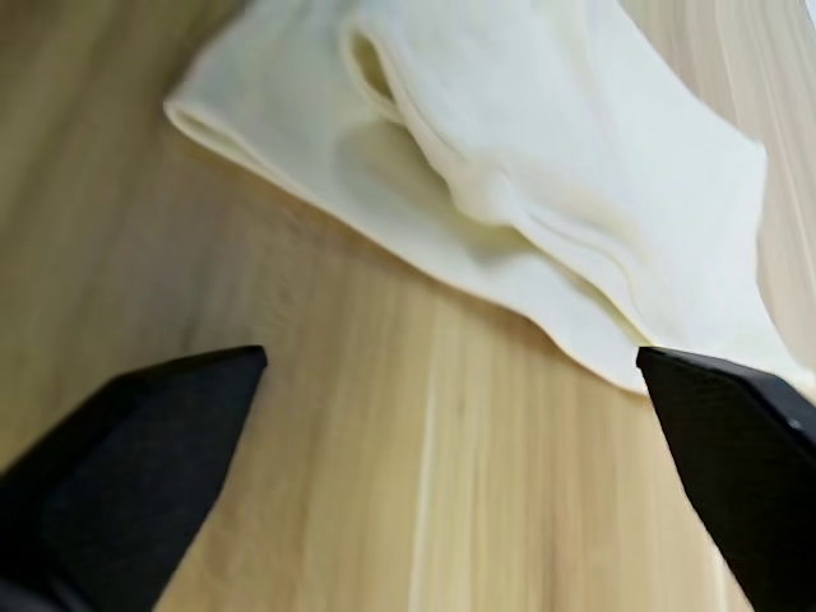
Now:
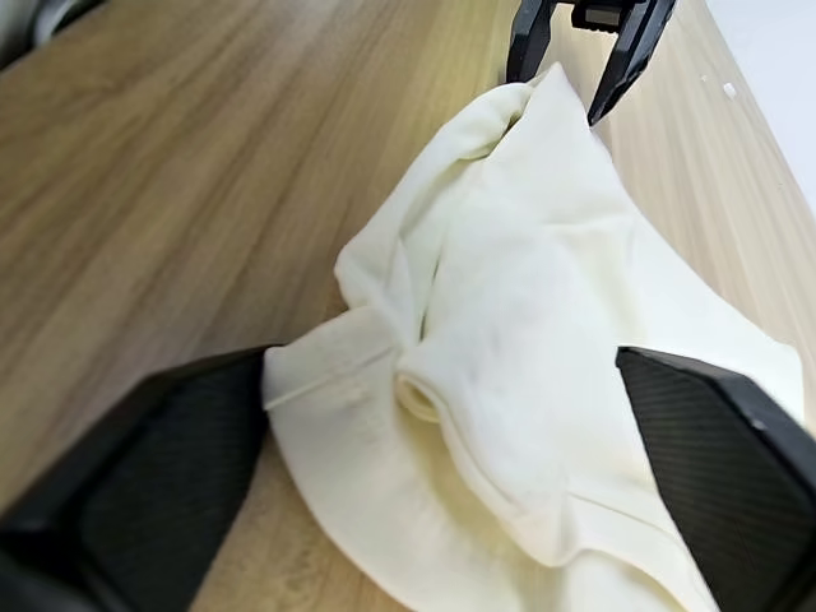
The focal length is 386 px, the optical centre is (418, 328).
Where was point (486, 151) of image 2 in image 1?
out of view
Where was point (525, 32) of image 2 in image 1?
out of view
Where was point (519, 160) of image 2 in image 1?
out of view
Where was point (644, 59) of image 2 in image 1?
out of view
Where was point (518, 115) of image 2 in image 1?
out of view
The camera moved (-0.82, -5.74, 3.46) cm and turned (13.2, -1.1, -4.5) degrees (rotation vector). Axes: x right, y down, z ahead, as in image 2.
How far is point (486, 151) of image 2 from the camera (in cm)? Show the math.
Same point in image 1: out of view, so can't triangulate
Estimated depth ≈ 16.4 cm
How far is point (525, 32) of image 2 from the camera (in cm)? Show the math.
Same point in image 1: out of view, so can't triangulate
Estimated depth ≈ 21.3 cm
